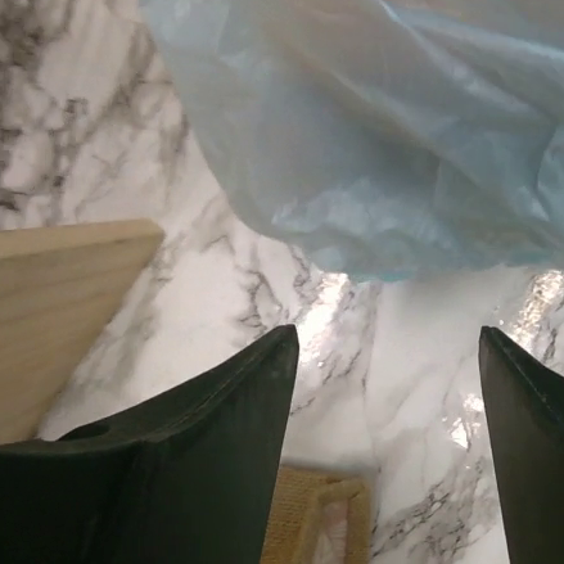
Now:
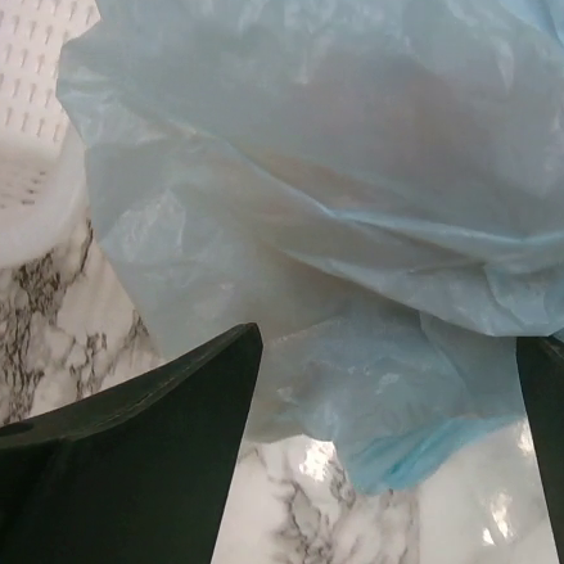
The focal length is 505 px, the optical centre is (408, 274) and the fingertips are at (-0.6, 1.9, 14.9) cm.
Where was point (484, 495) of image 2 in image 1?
[443, 312]
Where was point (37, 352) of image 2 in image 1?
[16, 109]
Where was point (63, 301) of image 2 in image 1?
[45, 58]
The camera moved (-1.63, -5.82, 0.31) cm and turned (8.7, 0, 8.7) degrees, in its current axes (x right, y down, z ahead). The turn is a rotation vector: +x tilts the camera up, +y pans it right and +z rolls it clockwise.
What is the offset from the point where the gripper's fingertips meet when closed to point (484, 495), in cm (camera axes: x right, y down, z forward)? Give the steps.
In image 1: (443, 312)
Lens distortion: small
With the camera's turn undone = (443, 312) rotated by (-8.7, 0, -8.7) degrees = (455, 384)
Disparity in y = 384 - 495 = -111 px
Pixels from centre = 384 - 274 = 110 px
Depth = (focal length × move down - pixels from centre × move ahead) / disparity = (505 × (-5.82) - 110 × 0.31) / (-111) = (-2939.1 - 34.1) / (-111) = -2973.2 / (-111) = 26.8 cm
Right of the camera = (x - centre x) × depth / focal length = (484 - 408) × 26.8 / 505 = 4.0 cm
Down from the camera = (y - centre y) × depth / focal length = (495 - 274) × 26.8 / 505 = 11.7 cm
Offset = (right, down, depth) - fingertips = (4.0, 11.7, 26.8) - (-0.6, 1.9, 14.9) = (4.6, 9.8, 11.9) cm
Between the fingers? no
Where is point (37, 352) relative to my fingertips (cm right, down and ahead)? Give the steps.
In image 1: (16, 109)
Lens distortion: small
With the camera's turn undone = (16, 109) rotated by (-8.7, 0, -8.7) degrees = (13, 249)
Disparity in y = 249 - 352 = -103 px
Pixels from centre = 249 - 274 = -25 px
Depth = (focal length × move down - pixels from centre × move ahead) / disparity = (505 × (-5.82) - (-25) × 0.31) / (-103) = (-2939.1 - (-7.75)) / (-103) = -2931.35 / (-103) = 28.5 cm
Right of the camera ≈ -21.2 cm
Down from the camera ≈ 4.5 cm
Offset = (right, down, depth) - fingertips = (-21.2, 4.5, 28.5) - (-0.6, 1.9, 14.9) = (-20.6, 2.6, 13.6) cm
Between the fingers? no
